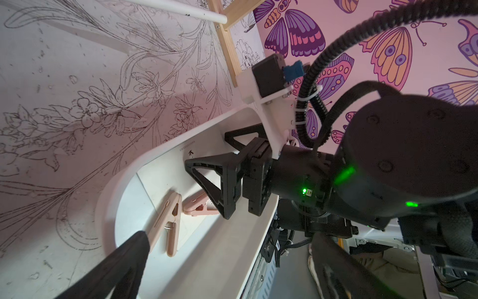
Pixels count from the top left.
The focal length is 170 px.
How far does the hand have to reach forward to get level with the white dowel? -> about 9.8 in
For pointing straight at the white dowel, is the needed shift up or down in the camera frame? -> up
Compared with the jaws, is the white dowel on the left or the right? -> left
